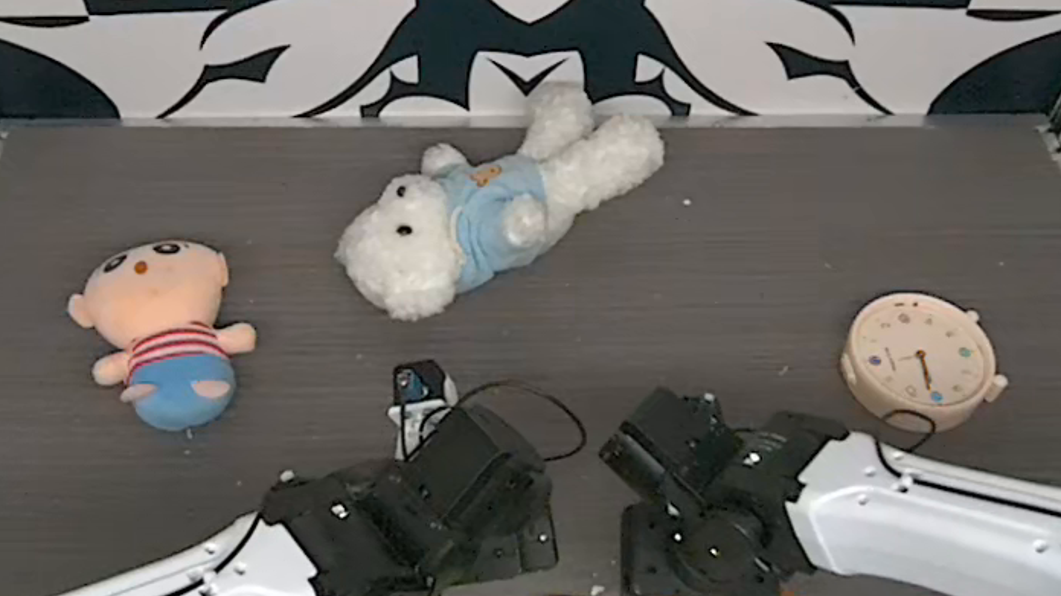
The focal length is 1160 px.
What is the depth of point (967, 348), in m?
1.025
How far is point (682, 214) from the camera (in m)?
1.165
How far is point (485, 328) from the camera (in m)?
1.064
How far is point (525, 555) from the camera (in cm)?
75.1
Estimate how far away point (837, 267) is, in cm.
111.6
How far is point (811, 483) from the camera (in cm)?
61.5
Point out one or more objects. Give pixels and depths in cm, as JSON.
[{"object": "white teddy bear blue shirt", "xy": [419, 241], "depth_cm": 102.0}, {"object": "pink round toy clock", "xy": [909, 354], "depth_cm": 101.7}, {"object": "plush doll striped shirt", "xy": [162, 301], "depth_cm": 98.9}]
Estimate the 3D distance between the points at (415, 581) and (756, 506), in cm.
19.1
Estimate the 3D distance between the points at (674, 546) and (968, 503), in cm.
25.5
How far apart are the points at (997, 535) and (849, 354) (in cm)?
49.6
